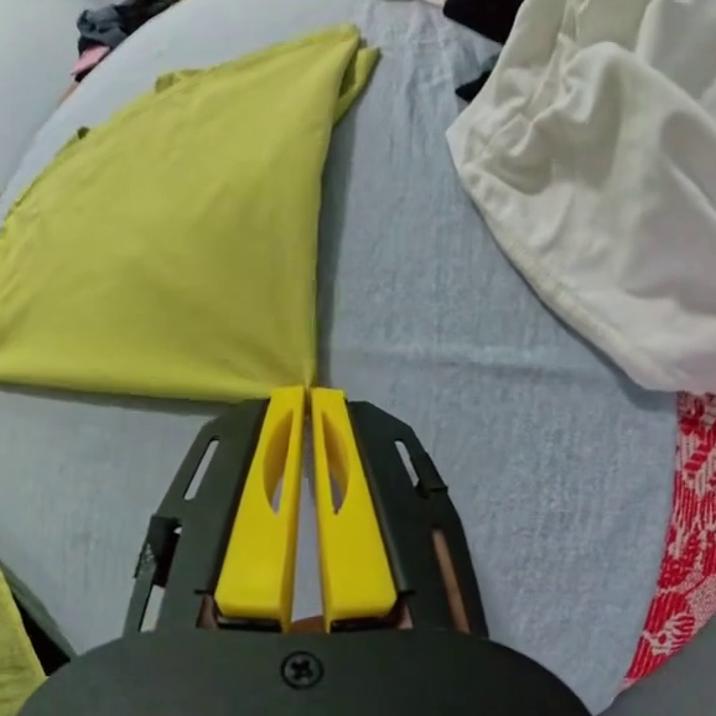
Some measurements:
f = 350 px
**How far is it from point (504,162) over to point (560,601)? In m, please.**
0.317 meters

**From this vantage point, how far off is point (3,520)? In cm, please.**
32.4 centimeters

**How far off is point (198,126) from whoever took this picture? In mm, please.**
392 millimeters

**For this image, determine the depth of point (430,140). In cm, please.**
29.9 centimeters

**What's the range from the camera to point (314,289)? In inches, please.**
10.7 inches

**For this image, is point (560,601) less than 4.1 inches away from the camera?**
nope

